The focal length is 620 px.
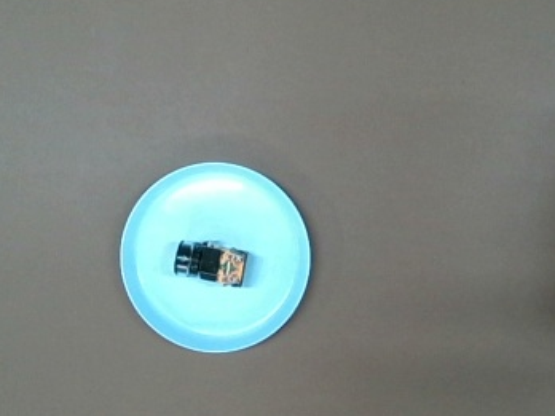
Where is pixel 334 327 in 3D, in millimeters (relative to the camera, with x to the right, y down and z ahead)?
(57, 120, 615)

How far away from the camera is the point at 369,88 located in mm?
612

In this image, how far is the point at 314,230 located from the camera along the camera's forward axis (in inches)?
24.25

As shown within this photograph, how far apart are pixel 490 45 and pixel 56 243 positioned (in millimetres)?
475

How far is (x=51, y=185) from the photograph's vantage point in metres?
0.633

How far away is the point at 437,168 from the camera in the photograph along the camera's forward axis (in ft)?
1.993

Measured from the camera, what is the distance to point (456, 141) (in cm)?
60.6

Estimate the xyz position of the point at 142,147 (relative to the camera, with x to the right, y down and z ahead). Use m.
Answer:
(-0.134, -0.060, 0.627)

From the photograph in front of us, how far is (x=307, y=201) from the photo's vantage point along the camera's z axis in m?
0.616

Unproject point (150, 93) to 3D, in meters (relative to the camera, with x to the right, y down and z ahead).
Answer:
(-0.126, -0.114, 0.626)

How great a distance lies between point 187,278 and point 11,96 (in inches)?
10.04

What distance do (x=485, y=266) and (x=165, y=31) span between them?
15.55 inches

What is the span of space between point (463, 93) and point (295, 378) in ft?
1.079

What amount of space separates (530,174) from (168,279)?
37.4 centimetres

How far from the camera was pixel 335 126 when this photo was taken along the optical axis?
24.18 inches

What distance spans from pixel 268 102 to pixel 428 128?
0.522ft

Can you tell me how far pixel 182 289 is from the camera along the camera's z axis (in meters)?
0.621

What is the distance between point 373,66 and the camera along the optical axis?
612 millimetres
